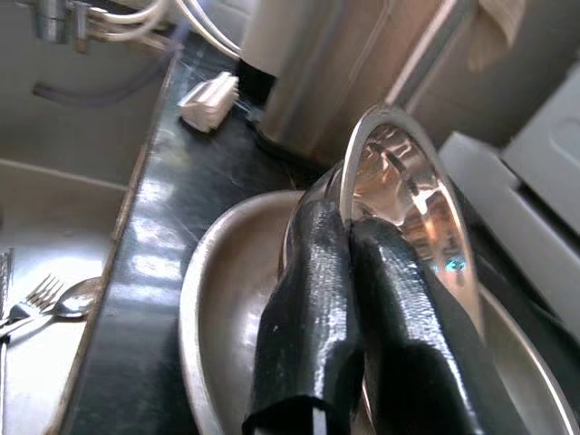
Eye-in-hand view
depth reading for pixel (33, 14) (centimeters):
27.9
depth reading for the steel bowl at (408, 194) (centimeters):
19.5
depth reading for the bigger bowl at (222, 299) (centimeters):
16.5
